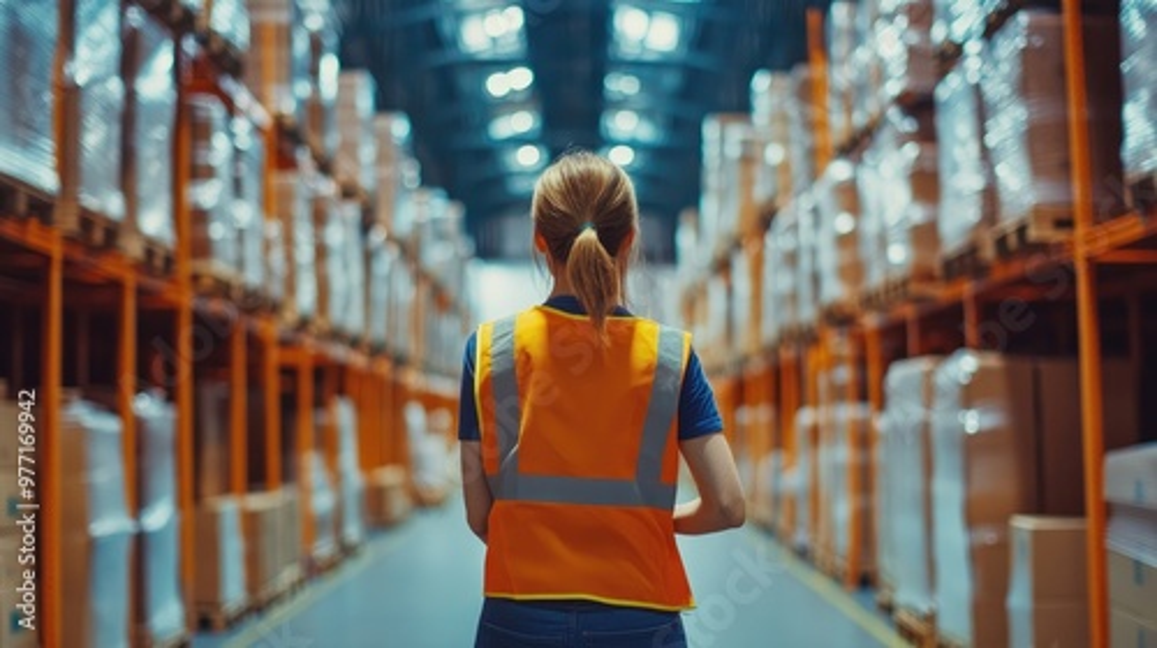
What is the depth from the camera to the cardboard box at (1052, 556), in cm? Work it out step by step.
Edges: (1048, 516), (1048, 598)
Actual size across the line of sight ≈ 29.7 cm
Size in pixels = 598 − 516 = 82 px
Focal length ≈ 1270 px
Distance = focal length × actual size / size in pixels = 1270 × 29.7 / 82 = 460.0 cm
